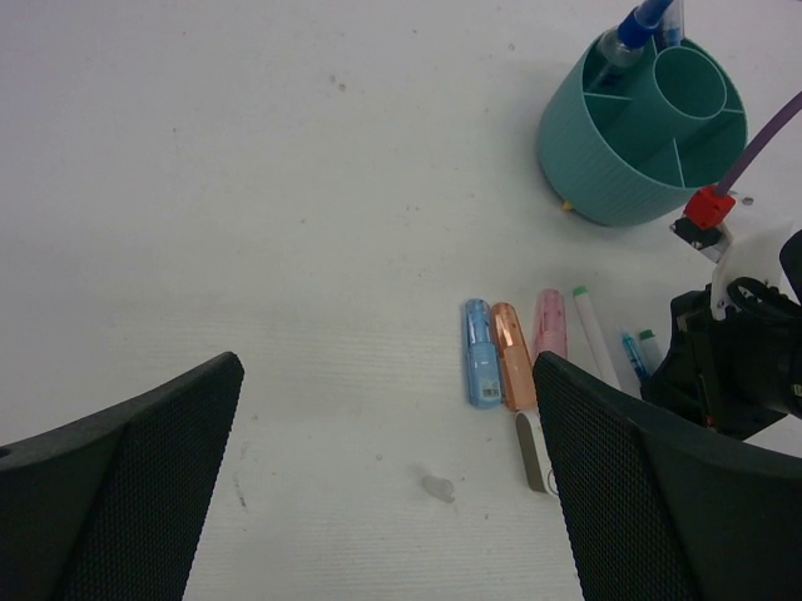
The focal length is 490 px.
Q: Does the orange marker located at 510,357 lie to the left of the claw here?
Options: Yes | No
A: No
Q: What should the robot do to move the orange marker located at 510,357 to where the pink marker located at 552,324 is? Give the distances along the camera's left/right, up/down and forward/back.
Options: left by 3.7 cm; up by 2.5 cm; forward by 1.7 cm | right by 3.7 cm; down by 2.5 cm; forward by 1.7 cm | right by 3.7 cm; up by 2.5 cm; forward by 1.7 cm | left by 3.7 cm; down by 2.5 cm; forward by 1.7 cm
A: right by 3.7 cm; up by 2.5 cm; forward by 1.7 cm
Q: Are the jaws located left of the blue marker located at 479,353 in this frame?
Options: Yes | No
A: Yes
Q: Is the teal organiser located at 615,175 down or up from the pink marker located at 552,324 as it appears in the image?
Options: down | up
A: up
